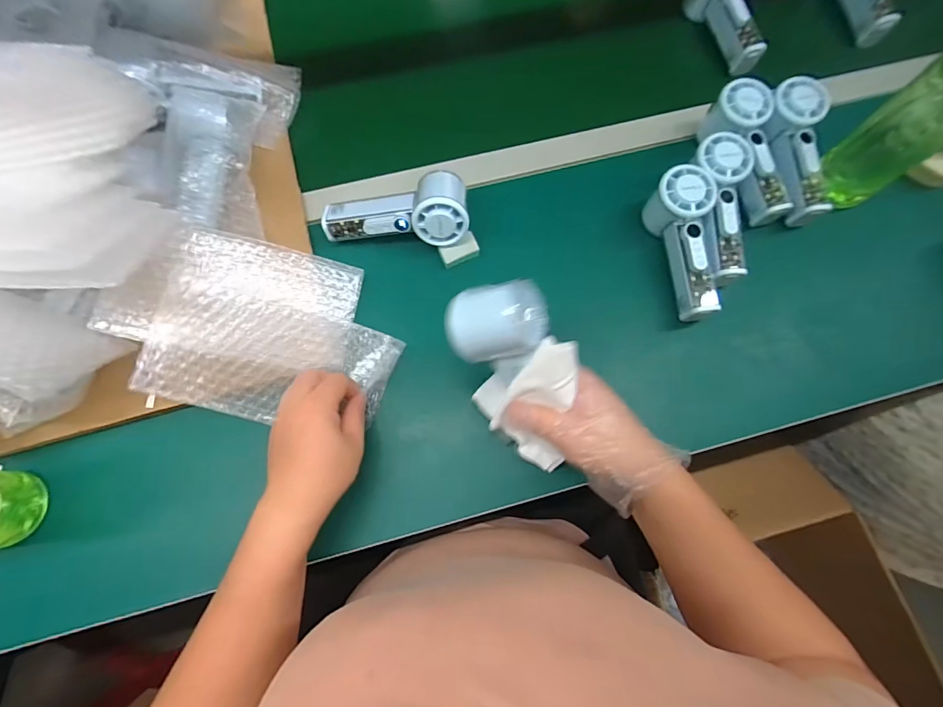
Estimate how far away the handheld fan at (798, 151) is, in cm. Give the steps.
Endpoints: (798, 76), (798, 226)
Real size: about 16.8 cm
Size in pixels = 226 - 76 = 150 px
Focal length: about 420 px
Depth = focal length * real size / size in pixels = 420 * 16.8 / 150 = 47.0 cm
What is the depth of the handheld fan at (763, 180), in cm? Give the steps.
Endpoints: (734, 79), (759, 226)
Real size: about 16.8 cm
Size in pixels = sqrt((759 - 734)^2 + (226 - 79)^2) = 149 px
Depth = focal length * real size / size in pixels = 420 * 16.8 / 149 = 47.4 cm
